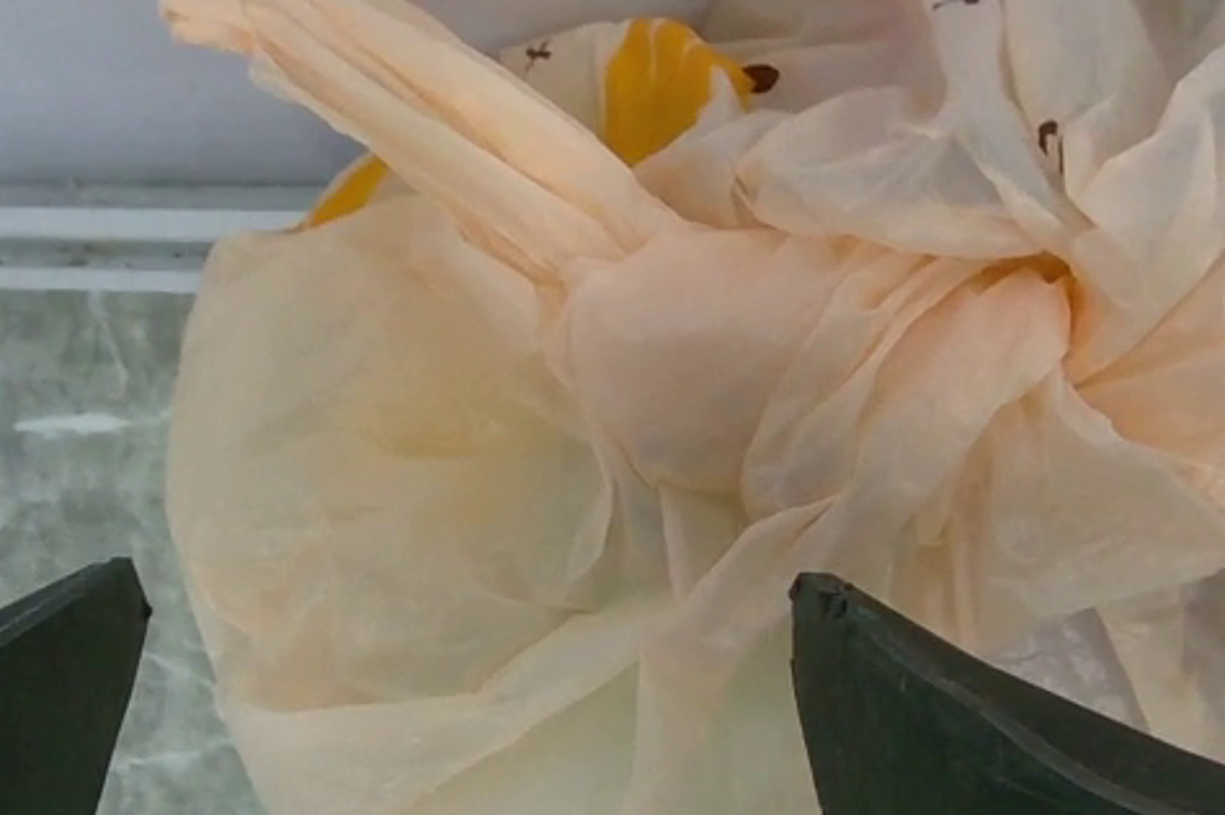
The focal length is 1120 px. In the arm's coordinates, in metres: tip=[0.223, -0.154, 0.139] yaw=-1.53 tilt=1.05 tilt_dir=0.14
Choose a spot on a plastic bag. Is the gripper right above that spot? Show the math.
Plastic bag: pixel (1007, 279)
Going straight down, the gripper lands at: (497, 606)
Offset right in the image ≈ 0.069 m
Offset up in the image ≈ 0.036 m
Image right, in the arm's axes = (cos(yaw), sin(yaw)) = (cos(-1.53), sin(-1.53)) = (0.041, -0.999)
Image up, in the arm's axes = (-sin(yaw), cos(yaw)) = (0.999, 0.041)
Move = offset right * image right + offset up * image up = 0.069 * (0.041, -0.999) + 0.036 * (0.999, 0.041) = (0.039, -0.067) m
Goal = tip + move = (0.223, -0.154) + (0.039, -0.067) = (0.262, -0.221) m
Distance to move = sqrt(0.039^2 + (-0.067)^2) = 0.078 m
Lined up (within 0.02 m)? 0.078 >= 0.02, so no
